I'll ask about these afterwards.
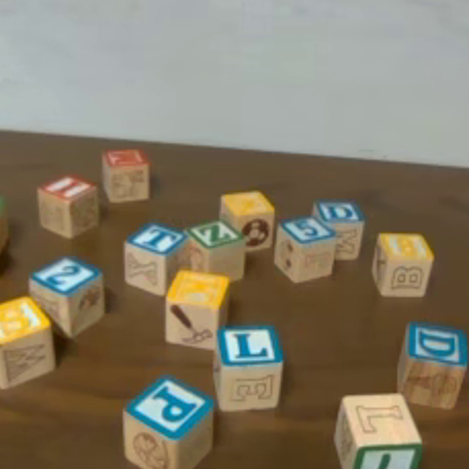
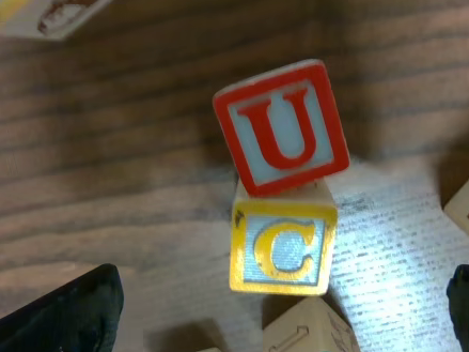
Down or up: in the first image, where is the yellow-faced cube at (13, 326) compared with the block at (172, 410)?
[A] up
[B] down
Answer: [A] up
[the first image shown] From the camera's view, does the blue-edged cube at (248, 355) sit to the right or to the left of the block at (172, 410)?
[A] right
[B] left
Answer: [A] right
